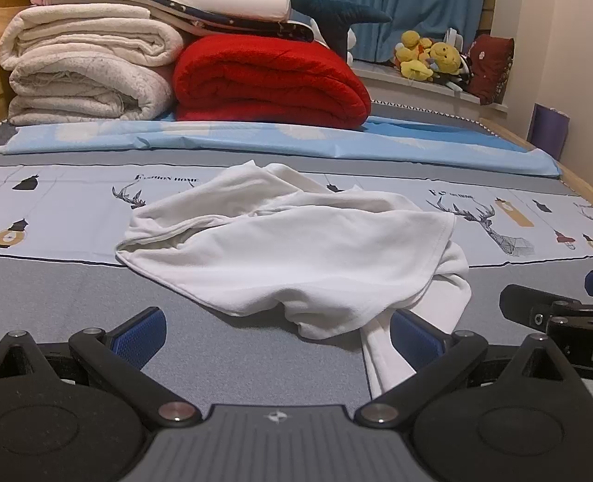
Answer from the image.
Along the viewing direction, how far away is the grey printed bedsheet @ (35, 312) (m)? 0.31
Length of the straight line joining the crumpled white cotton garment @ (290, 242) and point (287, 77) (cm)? 61
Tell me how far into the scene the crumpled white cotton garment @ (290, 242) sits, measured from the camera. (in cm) 46
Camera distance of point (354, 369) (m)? 0.33
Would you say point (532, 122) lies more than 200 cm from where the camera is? no
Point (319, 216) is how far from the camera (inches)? 18
